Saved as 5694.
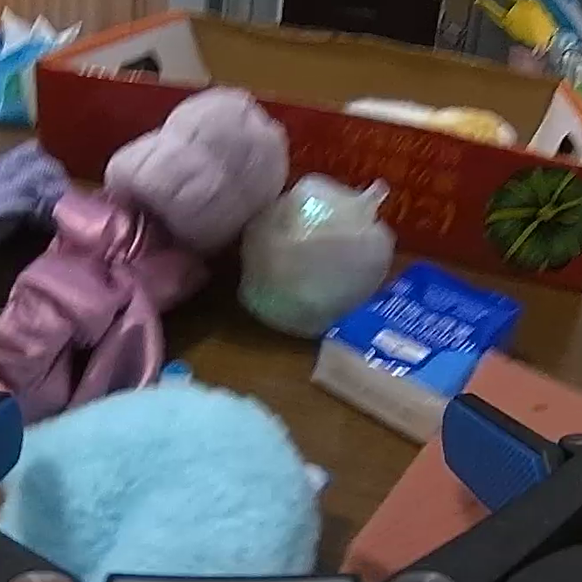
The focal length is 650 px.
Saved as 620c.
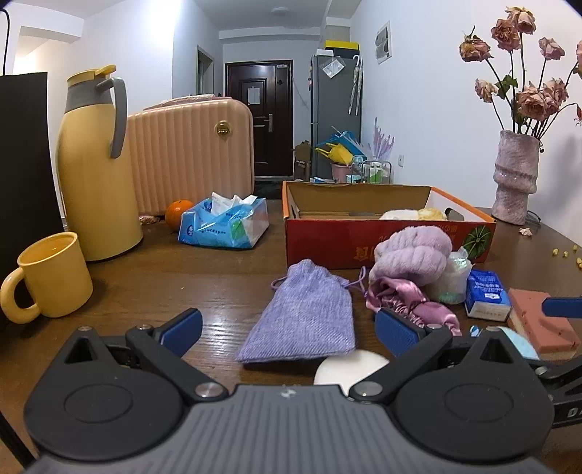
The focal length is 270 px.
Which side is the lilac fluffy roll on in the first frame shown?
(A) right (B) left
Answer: (B)
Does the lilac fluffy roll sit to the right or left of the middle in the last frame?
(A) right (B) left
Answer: (A)
